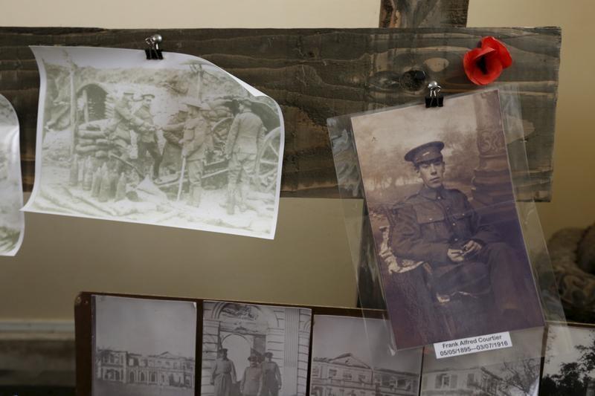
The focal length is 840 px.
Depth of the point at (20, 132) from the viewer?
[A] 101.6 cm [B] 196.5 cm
[A]
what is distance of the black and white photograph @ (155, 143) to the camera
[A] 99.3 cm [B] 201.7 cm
[A]
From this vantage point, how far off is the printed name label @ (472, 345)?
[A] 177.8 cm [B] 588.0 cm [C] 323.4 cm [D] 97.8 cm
[D]
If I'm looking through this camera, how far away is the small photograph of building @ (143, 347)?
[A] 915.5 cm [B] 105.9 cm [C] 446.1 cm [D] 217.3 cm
[B]
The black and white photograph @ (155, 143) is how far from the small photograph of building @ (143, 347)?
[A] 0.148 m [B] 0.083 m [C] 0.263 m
[C]
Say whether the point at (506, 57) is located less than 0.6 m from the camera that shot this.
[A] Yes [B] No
[B]
